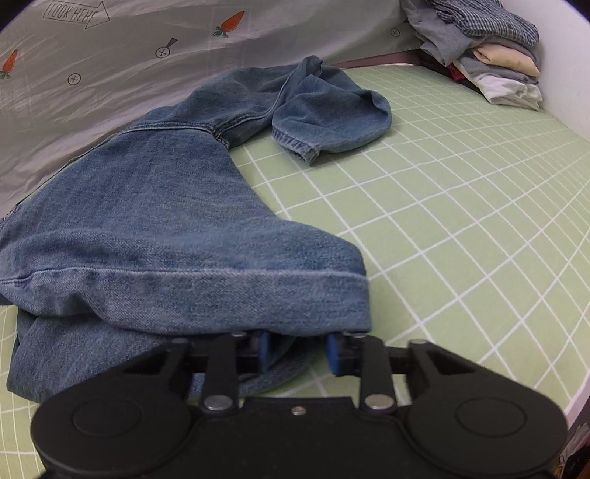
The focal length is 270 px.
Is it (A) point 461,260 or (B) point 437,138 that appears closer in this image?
(A) point 461,260

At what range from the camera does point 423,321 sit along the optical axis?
0.543 ft

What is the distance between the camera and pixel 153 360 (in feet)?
0.242

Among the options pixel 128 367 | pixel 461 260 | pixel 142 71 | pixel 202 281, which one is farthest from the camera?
pixel 142 71

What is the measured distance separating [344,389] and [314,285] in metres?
0.070

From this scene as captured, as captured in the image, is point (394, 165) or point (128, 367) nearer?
point (128, 367)

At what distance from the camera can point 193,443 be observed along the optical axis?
4.1 cm

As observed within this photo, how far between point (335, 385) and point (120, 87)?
23.31 inches

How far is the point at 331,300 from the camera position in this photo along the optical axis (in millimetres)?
118

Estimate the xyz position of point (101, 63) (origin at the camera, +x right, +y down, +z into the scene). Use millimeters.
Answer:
(-373, -356, 315)

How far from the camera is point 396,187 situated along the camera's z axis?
0.815 feet

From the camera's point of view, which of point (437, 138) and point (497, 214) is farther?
point (437, 138)

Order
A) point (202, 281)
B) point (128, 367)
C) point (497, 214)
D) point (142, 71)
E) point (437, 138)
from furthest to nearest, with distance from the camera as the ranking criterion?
point (142, 71) > point (437, 138) > point (497, 214) > point (202, 281) > point (128, 367)

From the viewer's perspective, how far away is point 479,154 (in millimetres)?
286

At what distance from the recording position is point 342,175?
0.264 meters

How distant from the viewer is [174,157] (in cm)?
23.6

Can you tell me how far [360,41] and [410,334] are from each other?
64.2 centimetres

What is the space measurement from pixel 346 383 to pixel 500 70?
66.8cm

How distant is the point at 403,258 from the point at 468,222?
8.3 centimetres

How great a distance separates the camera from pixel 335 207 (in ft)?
0.775

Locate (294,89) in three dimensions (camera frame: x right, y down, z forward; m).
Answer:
(-0.010, -0.223, 0.325)

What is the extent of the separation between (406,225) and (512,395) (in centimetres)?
18.5

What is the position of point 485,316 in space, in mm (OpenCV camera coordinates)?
(131, 44, 161)
